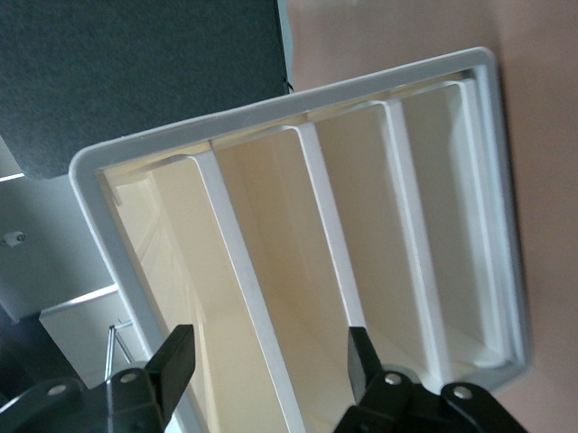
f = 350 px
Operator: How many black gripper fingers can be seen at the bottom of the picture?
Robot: There are two black gripper fingers.
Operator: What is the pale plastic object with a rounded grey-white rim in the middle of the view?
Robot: It is a plastic tray or bin divided into compartments.
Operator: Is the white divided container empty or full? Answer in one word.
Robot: Empty
Operator: What depth does the camera see point (119, 226) at?
Robot: 200 millimeters
